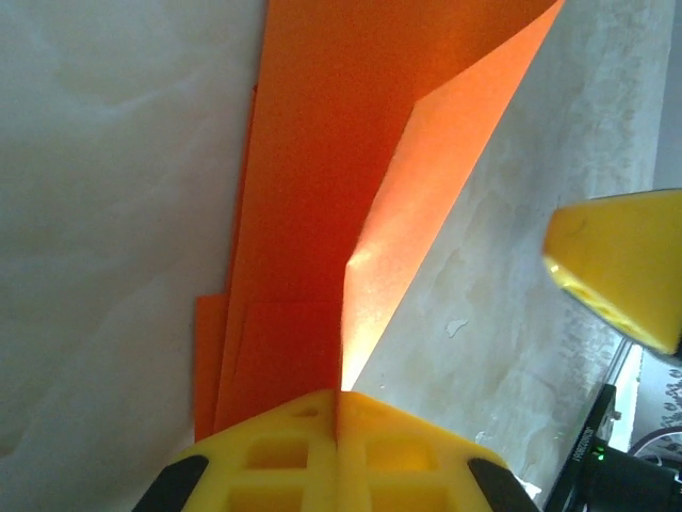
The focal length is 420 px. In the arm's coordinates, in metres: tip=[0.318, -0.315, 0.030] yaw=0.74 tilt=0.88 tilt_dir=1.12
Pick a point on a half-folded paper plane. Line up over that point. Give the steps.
Half-folded paper plane: at (320, 160)
Going straight down, the gripper lands at: (293, 391)
Offset right in the image ≈ -0.003 m
Offset up in the image ≈ 0.055 m
Image right, in the arm's axes = (cos(yaw), sin(yaw)) = (cos(0.74), sin(0.74)) = (0.738, 0.674)
Image up, in the arm's axes = (-sin(yaw), cos(yaw)) = (-0.674, 0.738)
Move = offset right * image right + offset up * image up = -0.003 * (0.738, 0.674) + 0.055 * (-0.674, 0.738) = (-0.039, 0.039) m
Goal = tip + move = (0.318, -0.315) + (-0.039, 0.039) = (0.279, -0.276) m
Length of the move = sqrt((-0.039)^2 + 0.039^2) = 0.055 m
Lined up to begin with (within 0.02 m)? 0.055 >= 0.02, so no
